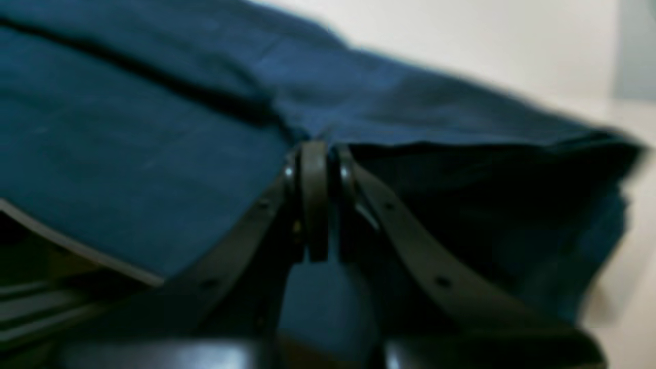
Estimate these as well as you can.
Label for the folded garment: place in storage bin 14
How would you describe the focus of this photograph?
Soft and somewhat blurry

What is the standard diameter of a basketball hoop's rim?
18 inches (about 46 cm)

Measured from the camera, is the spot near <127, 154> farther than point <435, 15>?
Nope

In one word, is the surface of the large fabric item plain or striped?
Plain

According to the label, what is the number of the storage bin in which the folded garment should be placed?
The folded garment should be placed in storage bin 14.

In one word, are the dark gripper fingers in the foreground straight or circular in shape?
Straight

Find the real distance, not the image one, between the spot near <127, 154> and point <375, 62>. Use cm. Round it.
I get 18 centimeters.

